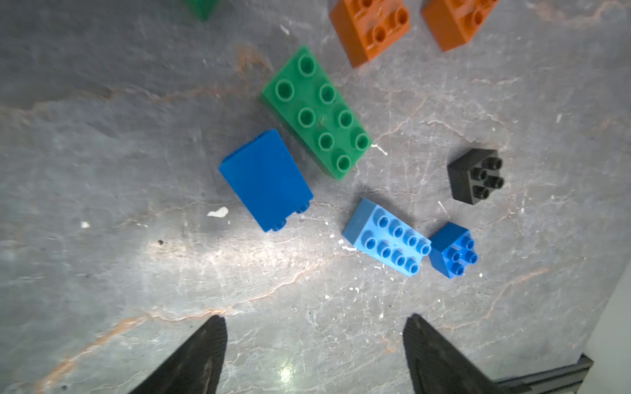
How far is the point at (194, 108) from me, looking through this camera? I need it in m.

about 0.117 meters

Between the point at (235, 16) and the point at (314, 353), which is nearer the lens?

the point at (235, 16)

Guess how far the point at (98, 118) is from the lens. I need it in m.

about 0.106 meters

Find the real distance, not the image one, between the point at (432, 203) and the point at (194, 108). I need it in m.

about 0.188 meters

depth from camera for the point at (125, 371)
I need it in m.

about 0.139 meters

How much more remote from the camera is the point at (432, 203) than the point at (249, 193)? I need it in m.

about 0.083 meters

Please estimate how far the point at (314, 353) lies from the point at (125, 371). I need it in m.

about 0.130 meters

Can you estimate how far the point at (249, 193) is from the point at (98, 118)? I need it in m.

about 0.080 meters

